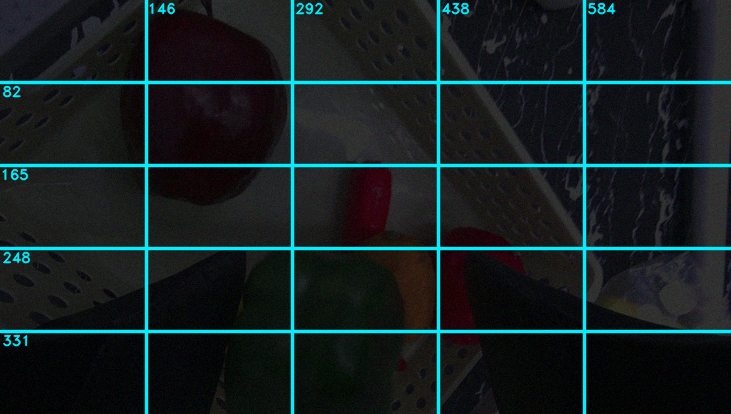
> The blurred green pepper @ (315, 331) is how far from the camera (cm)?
10.8 cm
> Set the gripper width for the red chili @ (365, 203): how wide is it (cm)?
2.7 cm
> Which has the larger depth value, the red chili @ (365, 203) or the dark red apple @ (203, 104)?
the red chili
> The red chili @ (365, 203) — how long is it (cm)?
4.9 cm
